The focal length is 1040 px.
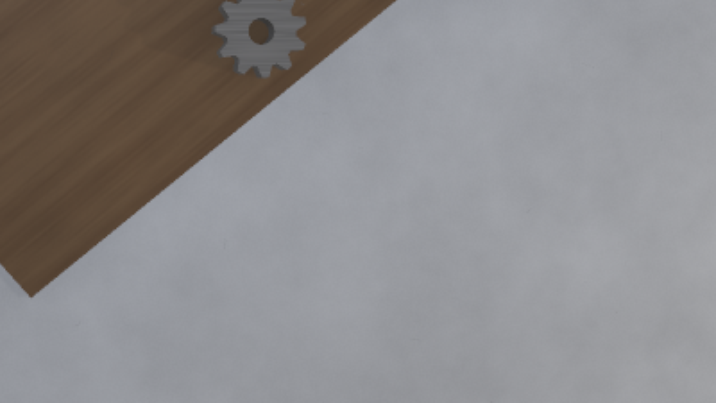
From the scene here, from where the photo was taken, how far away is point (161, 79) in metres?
0.449

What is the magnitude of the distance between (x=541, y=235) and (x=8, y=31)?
0.849 feet

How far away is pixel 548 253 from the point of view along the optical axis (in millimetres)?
501

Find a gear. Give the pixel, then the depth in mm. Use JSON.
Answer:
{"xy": [276, 27], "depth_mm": 439}

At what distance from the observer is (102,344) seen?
1.506ft

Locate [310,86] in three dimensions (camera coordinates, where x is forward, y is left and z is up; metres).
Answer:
(0.466, 0.021, 0.051)

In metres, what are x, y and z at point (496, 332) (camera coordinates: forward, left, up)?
(0.500, -0.066, -0.062)

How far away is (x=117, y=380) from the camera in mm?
462

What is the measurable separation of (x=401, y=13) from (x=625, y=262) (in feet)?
0.534

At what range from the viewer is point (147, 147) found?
451 mm

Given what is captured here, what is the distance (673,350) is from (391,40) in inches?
8.23

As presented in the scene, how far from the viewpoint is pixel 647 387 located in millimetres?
521

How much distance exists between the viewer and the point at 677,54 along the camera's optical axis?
50.4 centimetres

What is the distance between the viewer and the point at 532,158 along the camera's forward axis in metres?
0.494
